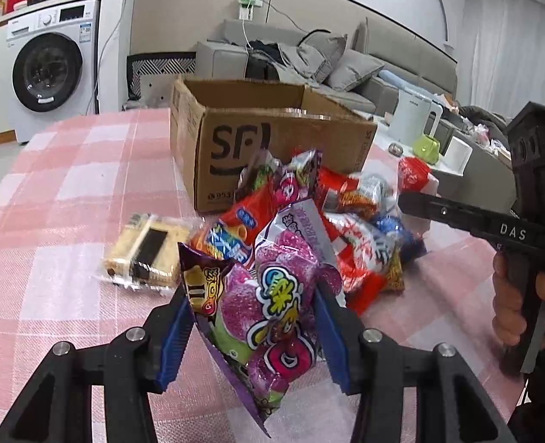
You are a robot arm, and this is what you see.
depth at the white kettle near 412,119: 46.7 inches
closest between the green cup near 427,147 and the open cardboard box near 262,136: the open cardboard box
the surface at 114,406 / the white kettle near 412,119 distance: 59.4 inches
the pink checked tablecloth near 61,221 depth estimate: 10.4 inches
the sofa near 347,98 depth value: 79.7 inches
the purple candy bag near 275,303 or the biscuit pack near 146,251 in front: the purple candy bag
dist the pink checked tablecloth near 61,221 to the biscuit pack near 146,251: 6.1 inches
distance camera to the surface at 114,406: 1.7 inches
